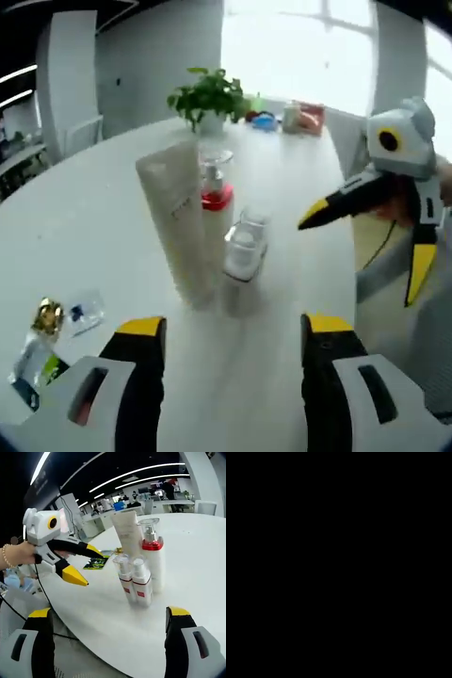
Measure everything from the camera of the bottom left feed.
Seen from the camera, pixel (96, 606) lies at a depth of 253 mm.
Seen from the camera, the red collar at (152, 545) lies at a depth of 160 mm.
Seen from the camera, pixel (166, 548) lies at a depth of 354 mm.
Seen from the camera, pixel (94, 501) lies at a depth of 4629 mm.
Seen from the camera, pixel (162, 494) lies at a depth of 3348 mm.
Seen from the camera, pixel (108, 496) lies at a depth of 4542 mm.
